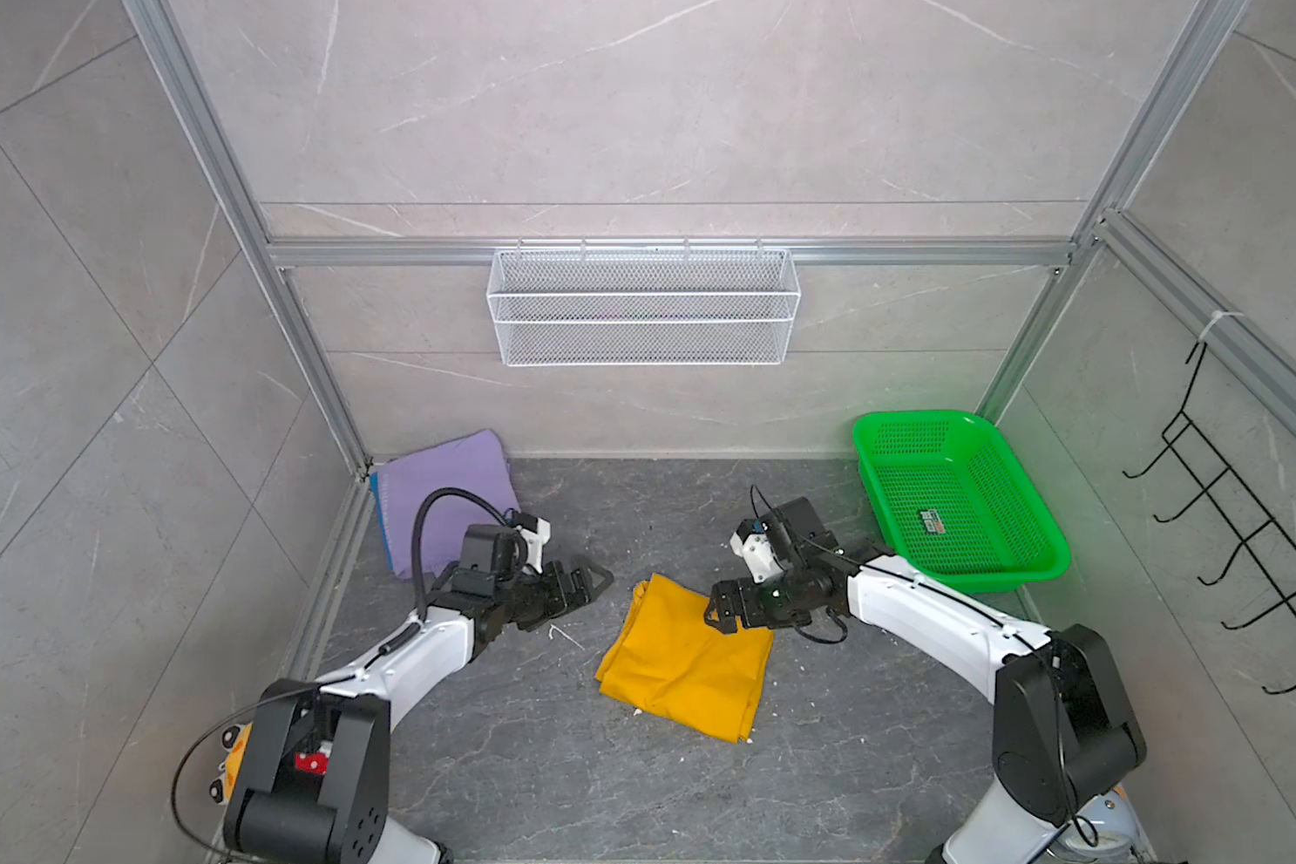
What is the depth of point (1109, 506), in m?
0.926
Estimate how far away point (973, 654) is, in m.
0.520
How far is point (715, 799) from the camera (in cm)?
83.7
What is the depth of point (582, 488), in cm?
118.9
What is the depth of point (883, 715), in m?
0.911
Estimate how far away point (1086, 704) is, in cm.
51.0
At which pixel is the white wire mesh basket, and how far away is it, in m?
(536, 320), 0.898 m
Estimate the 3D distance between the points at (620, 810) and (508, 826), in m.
0.144
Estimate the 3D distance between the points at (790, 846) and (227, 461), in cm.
89.9
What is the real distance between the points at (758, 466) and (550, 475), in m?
0.400
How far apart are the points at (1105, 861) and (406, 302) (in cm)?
124.4
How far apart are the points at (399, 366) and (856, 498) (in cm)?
85.1
